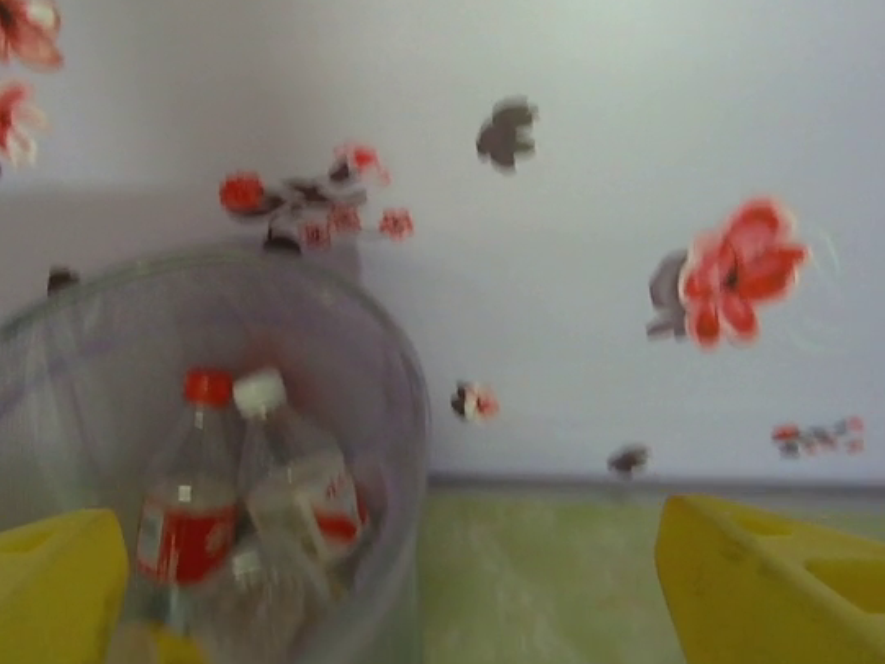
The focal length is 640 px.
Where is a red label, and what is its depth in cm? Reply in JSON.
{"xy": [182, 543], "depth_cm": 38.5}
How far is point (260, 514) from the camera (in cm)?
38.0
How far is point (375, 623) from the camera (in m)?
0.238
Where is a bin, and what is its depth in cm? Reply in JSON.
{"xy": [48, 417], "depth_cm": 37.1}
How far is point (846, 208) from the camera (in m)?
0.358
